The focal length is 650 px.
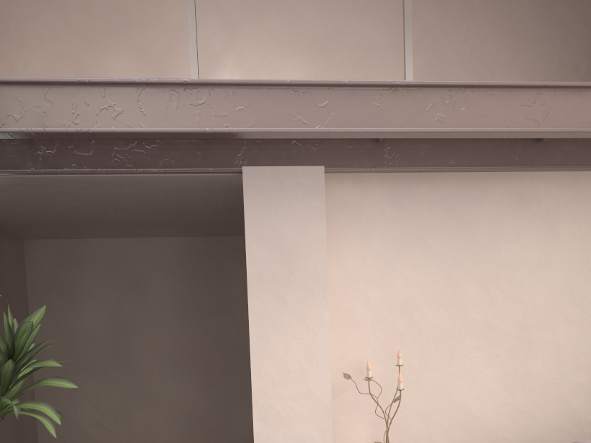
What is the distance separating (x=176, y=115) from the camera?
279 centimetres

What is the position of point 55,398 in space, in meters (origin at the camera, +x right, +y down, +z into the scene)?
(-2.09, 1.52, 5.58)

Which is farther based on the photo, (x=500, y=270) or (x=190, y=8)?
(x=500, y=270)

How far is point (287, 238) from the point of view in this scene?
3.27 m

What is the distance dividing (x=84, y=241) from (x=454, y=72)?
3.37m

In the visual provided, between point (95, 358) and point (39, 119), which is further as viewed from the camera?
point (95, 358)

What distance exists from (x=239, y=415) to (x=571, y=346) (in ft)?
10.3

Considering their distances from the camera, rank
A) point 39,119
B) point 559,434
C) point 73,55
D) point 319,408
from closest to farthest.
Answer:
1. point 39,119
2. point 319,408
3. point 559,434
4. point 73,55

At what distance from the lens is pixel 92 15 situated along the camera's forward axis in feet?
17.9

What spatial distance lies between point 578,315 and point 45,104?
2778 mm

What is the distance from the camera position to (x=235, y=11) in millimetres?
5524

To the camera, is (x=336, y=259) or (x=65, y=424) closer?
(x=336, y=259)

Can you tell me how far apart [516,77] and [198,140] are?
3176 mm

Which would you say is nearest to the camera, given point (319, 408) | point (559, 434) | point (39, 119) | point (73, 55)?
point (39, 119)

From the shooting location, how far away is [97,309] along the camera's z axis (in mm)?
5708

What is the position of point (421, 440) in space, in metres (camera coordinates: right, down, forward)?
(0.68, 1.16, 3.33)

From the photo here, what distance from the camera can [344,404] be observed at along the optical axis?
3.34 meters

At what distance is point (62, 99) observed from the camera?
2777mm

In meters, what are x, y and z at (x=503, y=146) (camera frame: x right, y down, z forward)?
(1.10, -0.39, 3.57)

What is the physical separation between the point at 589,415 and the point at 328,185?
6.28ft

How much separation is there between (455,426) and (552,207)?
1.29 metres

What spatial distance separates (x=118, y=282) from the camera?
5.75 metres

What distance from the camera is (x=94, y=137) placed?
2810mm
